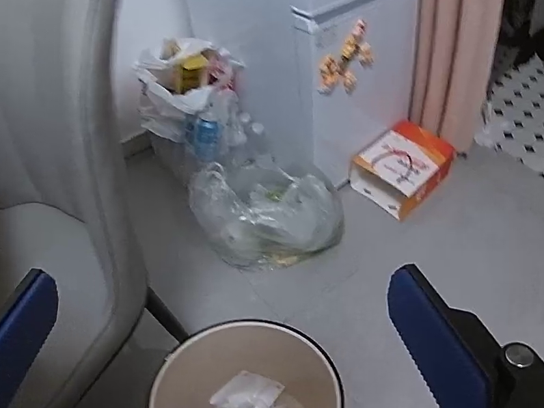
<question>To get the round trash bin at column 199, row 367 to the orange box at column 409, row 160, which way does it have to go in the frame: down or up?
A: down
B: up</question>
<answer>B</answer>
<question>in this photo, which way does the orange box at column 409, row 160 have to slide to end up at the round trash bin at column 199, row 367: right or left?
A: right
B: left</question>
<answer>B</answer>
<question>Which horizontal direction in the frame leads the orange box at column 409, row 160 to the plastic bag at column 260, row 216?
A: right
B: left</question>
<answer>B</answer>
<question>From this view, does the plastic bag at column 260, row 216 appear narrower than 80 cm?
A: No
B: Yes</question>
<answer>B</answer>
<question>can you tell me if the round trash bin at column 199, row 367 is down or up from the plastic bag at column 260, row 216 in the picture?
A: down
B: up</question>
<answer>A</answer>
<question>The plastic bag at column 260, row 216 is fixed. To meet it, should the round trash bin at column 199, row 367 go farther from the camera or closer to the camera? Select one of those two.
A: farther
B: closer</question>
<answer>A</answer>
